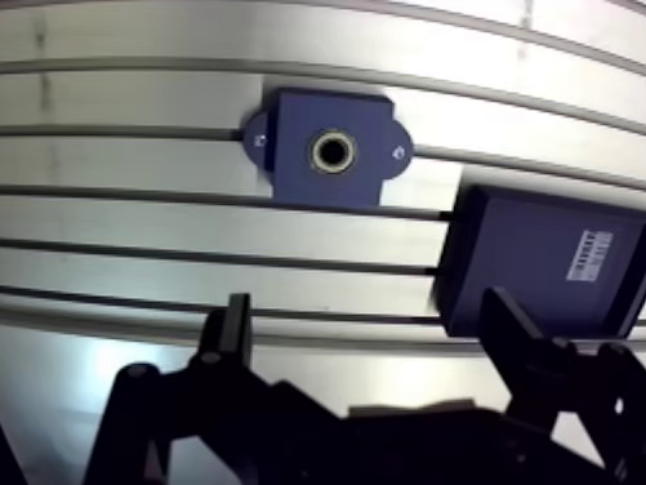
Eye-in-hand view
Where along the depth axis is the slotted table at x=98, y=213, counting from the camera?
37.0 cm
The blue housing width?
7.7 cm
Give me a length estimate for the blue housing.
12.0 cm
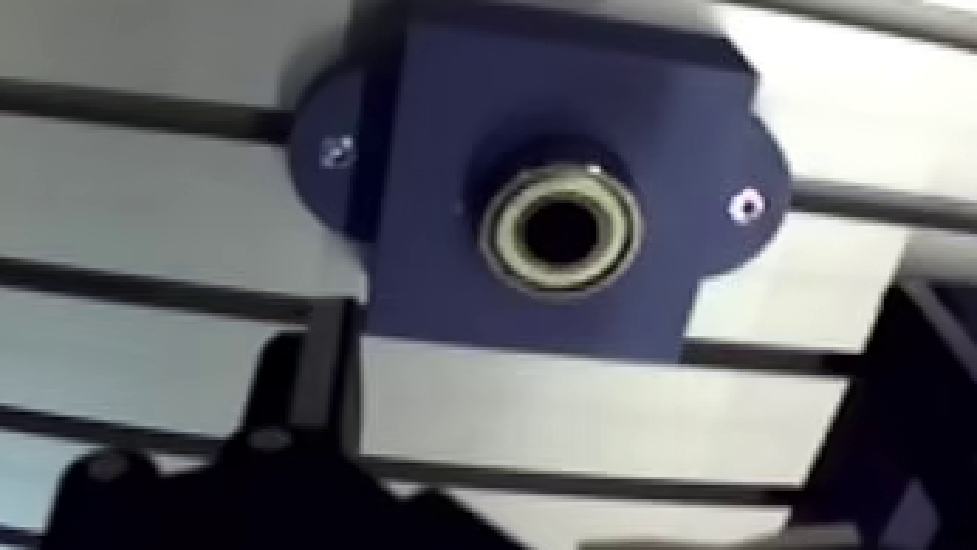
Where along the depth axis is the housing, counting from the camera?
22.6 cm
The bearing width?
3.2 cm
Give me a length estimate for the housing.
11.8 cm
